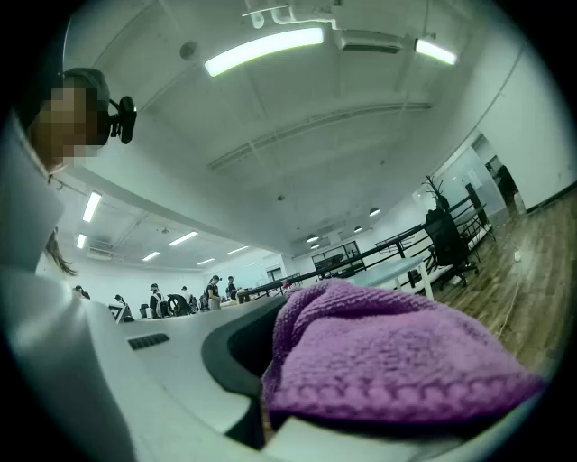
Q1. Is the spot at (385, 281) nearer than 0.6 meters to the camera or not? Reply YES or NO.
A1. NO.

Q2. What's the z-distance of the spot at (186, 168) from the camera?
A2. 1.79 meters.

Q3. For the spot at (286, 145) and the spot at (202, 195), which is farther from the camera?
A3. The spot at (286, 145).

